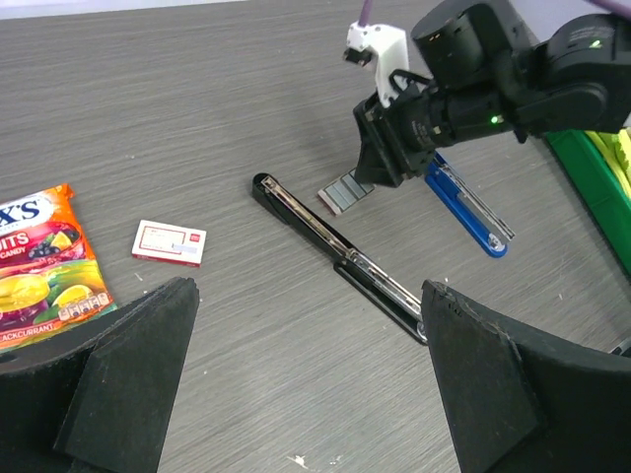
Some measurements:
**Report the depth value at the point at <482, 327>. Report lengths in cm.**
9.6

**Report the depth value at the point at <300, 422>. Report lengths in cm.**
38.7

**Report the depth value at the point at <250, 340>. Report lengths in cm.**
40.4

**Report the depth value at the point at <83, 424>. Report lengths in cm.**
7.6

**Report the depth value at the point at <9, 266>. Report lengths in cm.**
33.9

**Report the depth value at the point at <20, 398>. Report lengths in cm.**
5.9

